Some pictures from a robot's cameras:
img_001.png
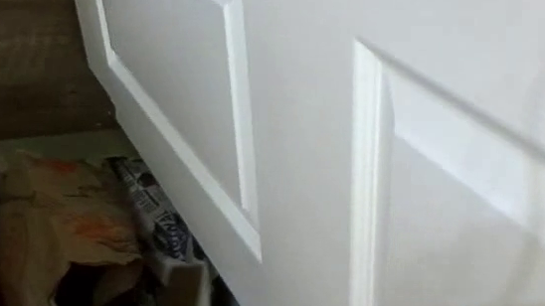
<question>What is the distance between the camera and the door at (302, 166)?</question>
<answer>58.3 centimeters</answer>
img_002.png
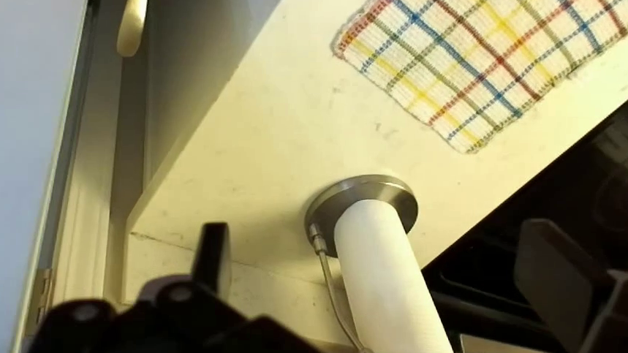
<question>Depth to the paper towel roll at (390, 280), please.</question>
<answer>70.6 centimeters</answer>
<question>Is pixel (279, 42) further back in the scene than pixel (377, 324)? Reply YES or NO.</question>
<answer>NO</answer>
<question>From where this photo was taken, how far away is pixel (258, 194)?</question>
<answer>74.0 centimeters</answer>
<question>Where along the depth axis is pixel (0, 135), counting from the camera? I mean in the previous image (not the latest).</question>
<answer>138.2 centimeters</answer>
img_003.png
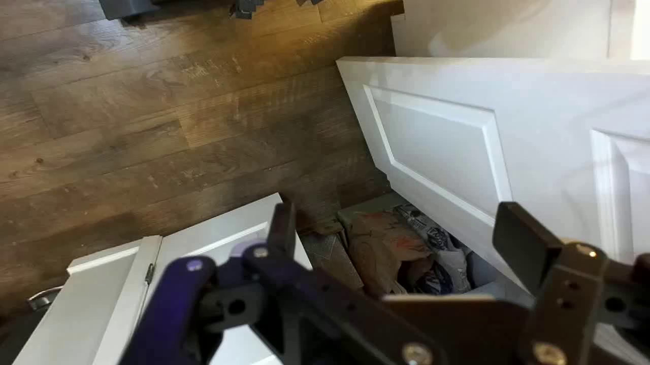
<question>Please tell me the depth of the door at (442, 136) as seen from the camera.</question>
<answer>83.3 centimeters</answer>
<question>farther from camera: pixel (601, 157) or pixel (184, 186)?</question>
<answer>pixel (184, 186)</answer>
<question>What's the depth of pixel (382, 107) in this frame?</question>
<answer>108.2 centimeters</answer>
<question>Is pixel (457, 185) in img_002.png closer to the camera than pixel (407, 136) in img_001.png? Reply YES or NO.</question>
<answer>NO</answer>
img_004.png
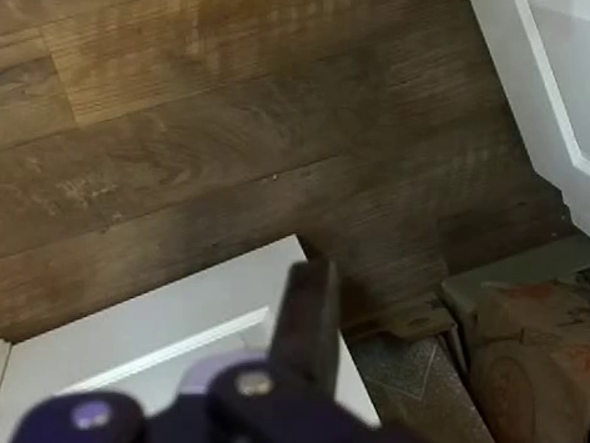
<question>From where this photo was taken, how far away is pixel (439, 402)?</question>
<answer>134.0 centimeters</answer>
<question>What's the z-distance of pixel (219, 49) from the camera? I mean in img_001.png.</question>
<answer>68.6 centimeters</answer>
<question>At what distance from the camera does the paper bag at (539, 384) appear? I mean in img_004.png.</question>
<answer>116.2 centimeters</answer>
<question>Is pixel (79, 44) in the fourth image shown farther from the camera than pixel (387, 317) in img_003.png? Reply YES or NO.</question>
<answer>YES</answer>
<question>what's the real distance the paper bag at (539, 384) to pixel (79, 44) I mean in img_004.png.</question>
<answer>76.7 centimeters</answer>
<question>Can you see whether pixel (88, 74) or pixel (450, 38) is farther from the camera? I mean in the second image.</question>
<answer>pixel (88, 74)</answer>
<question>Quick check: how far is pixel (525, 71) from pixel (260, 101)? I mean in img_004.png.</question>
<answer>38.6 centimeters</answer>
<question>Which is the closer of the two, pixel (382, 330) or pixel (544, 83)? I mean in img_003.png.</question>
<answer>pixel (382, 330)</answer>
